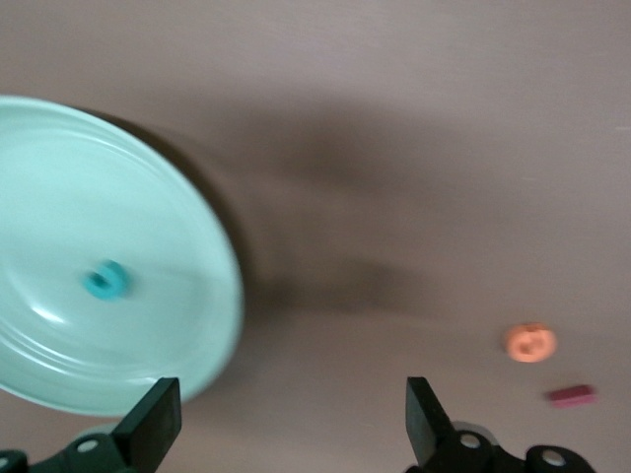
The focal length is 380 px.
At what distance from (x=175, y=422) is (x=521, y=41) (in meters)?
0.23

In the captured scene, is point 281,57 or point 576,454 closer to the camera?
point 576,454

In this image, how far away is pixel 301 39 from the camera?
183 mm

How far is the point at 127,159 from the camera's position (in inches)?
7.91

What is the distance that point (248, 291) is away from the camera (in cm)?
23.9

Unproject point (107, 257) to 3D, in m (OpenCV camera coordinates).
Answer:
(-0.127, 0.010, 0.228)

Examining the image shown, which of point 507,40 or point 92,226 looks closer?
point 507,40

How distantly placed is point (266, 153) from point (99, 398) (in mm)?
198

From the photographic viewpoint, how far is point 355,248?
22.5 centimetres

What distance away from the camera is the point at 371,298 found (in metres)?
0.24

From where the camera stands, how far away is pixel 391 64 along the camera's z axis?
0.608 ft

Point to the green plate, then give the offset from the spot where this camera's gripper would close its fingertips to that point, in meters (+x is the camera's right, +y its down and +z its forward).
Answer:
[59, 217], offset (-0.140, -0.076, 0.055)

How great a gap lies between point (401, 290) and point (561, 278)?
9.6 cm

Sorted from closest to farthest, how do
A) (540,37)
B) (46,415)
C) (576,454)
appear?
(576,454), (540,37), (46,415)

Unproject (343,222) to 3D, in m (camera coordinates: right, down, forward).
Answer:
(0.014, -0.011, 0.219)

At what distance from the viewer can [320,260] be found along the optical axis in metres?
0.23

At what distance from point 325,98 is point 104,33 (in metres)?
0.11

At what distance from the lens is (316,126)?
199 millimetres
